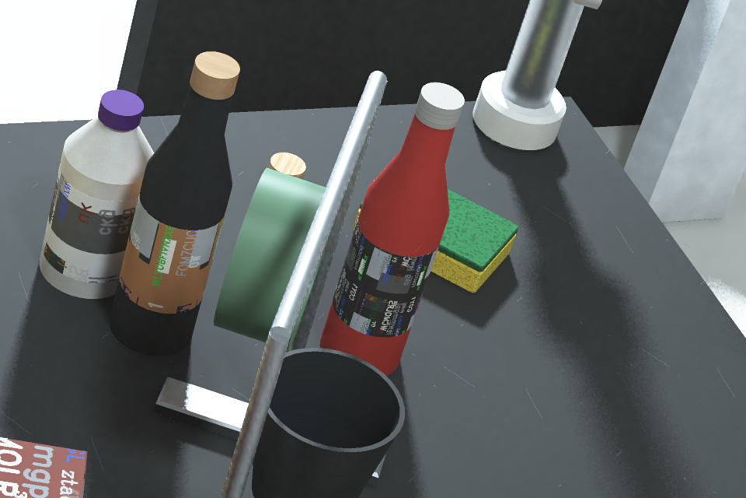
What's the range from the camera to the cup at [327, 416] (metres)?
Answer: Around 1.43 meters.
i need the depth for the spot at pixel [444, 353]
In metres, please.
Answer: Looks like 1.80 meters.
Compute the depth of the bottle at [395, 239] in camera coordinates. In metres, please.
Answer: I'd estimate 1.68 meters.
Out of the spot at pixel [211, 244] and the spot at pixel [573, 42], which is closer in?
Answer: The spot at pixel [211, 244] is nearer.
